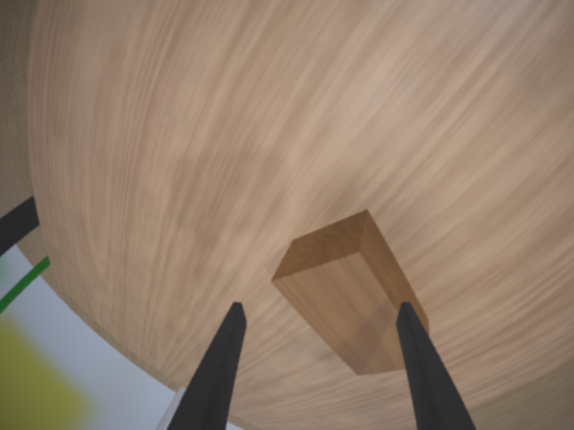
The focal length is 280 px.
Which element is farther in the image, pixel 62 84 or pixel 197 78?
pixel 62 84

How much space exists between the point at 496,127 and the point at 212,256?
0.204 meters

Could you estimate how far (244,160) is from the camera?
0.525 ft

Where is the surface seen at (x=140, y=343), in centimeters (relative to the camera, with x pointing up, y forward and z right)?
(-21.8, 41.3, -25.8)

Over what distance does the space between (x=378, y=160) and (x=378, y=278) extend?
5.8 centimetres

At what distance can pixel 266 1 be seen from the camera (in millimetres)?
110

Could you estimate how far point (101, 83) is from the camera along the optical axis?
0.546 feet

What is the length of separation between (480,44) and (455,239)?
0.344 feet

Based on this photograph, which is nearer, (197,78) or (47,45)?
(197,78)

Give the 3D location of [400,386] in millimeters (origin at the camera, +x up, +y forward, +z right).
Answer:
(-176, 236, 110)

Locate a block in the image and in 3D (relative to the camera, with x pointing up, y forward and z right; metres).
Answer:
(349,292), at (-0.038, 0.133, 0.030)

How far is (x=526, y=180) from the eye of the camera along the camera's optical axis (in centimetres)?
10.8

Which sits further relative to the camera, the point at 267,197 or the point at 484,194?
the point at 267,197

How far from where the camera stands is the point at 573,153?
8.9 cm

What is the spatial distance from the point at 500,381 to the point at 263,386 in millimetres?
285

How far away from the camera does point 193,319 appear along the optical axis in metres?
0.282

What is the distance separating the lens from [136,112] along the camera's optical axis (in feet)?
0.553

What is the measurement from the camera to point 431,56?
0.327 ft
